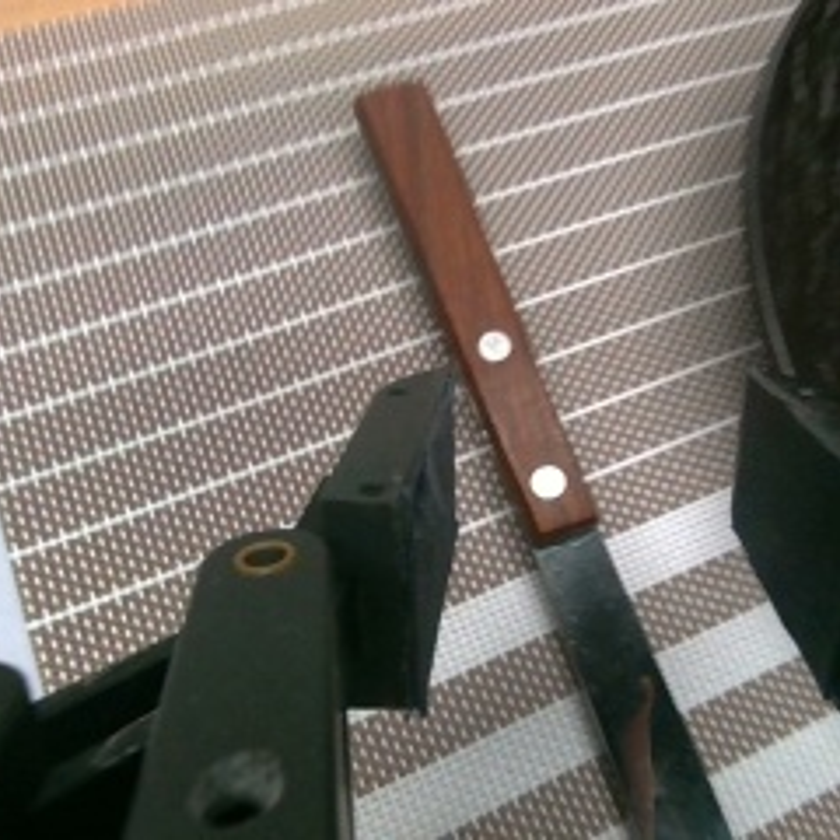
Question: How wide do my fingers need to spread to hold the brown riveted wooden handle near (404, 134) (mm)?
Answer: Approximately 14 millimetres

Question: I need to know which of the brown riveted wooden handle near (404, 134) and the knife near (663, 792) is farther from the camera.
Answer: The brown riveted wooden handle

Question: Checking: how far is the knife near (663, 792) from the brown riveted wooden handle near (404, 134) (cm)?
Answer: Approximately 13.2 centimetres

